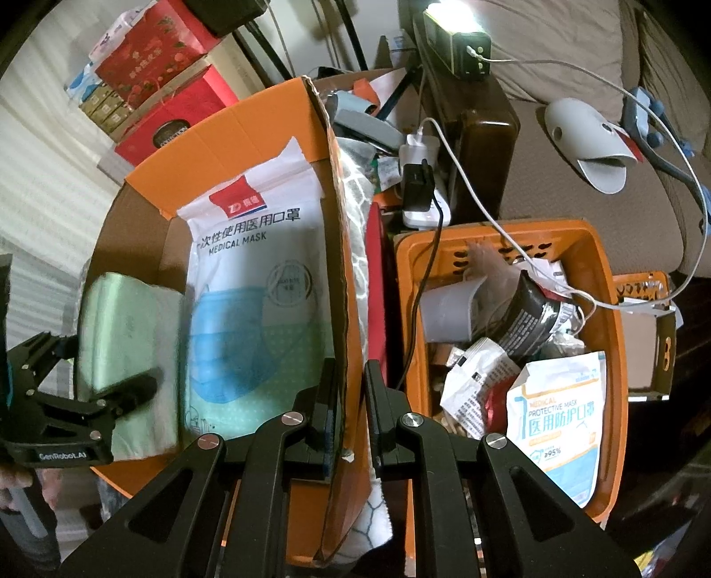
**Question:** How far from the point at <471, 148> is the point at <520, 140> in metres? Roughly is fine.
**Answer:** Around 0.25 m.

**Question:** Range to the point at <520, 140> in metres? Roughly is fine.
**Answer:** Roughly 0.39 m.

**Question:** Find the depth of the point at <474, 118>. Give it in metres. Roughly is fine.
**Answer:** 0.23 m from the camera.

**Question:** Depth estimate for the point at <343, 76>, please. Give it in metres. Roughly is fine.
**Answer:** Estimated at 0.50 m.

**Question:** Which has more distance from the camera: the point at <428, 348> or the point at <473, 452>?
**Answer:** The point at <428, 348> is farther.

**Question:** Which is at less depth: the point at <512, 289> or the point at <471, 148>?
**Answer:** The point at <512, 289> is the nearer one.

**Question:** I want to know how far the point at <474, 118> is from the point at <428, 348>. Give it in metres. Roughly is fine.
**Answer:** Looks like 0.26 m.

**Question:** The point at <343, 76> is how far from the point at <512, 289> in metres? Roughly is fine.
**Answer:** Around 0.61 m.

